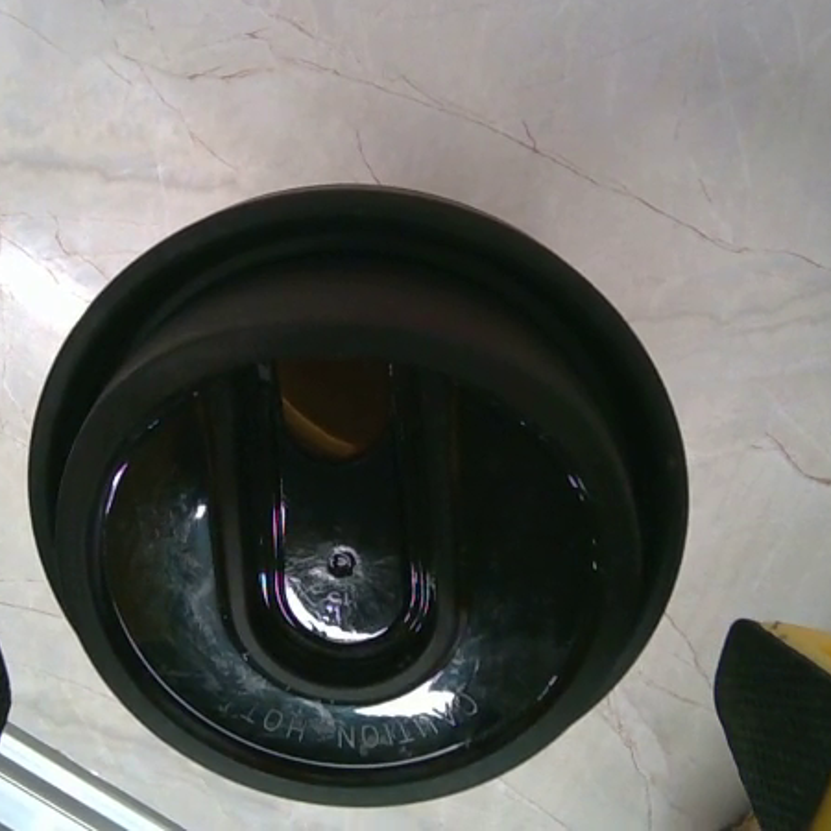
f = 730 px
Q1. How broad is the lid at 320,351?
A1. 8.3 cm

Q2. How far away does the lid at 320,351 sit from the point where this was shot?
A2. I'd say 7.7 cm.

